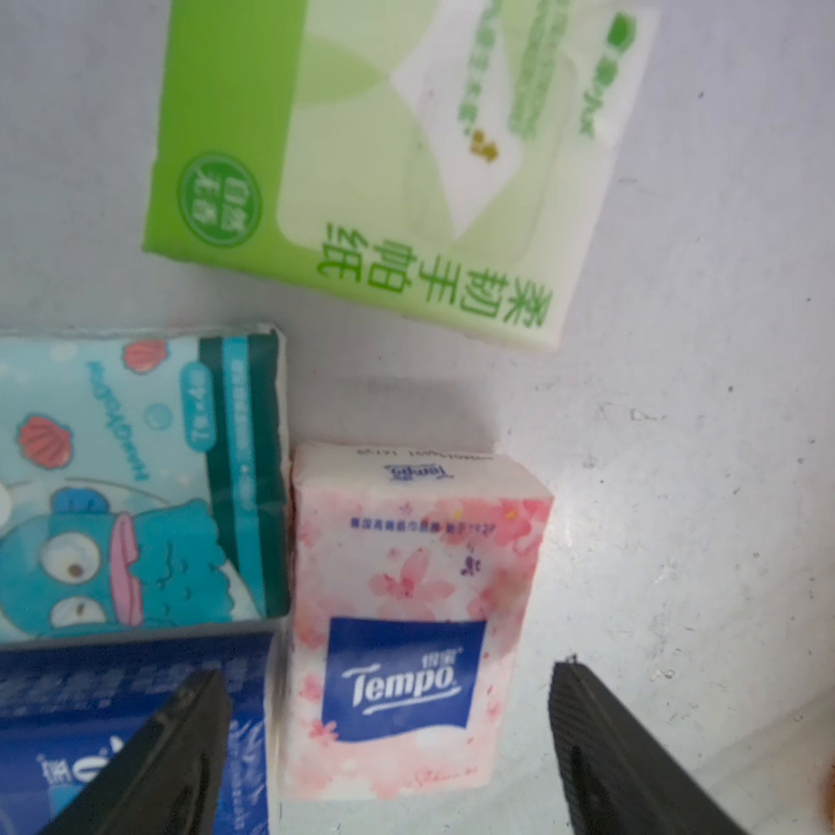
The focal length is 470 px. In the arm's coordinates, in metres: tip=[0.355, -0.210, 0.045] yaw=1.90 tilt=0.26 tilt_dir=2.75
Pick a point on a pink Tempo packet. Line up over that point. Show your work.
Pink Tempo packet: pixel (414, 621)
Where the gripper would land: (368, 677)
Offset right in the image ≈ 0.010 m
Offset up in the image ≈ 0.013 m
Image right, in the arm's axes = (cos(yaw), sin(yaw)) = (cos(1.90), sin(1.90)) = (-0.323, 0.946)
Image up, in the arm's axes = (-sin(yaw), cos(yaw)) = (-0.946, -0.323)
Move = offset right × image right + offset up × image up = 0.010 × (-0.323, 0.946) + 0.013 × (-0.946, -0.323) = (-0.016, 0.005) m
Target = tip + move = (0.355, -0.210) + (-0.016, 0.005) = (0.339, -0.205) m
Length of the move = √((-0.016)² + 0.005²) = 0.017 m
Already lined up (within 0.02 m)? 0.017 < 0.02, so yes
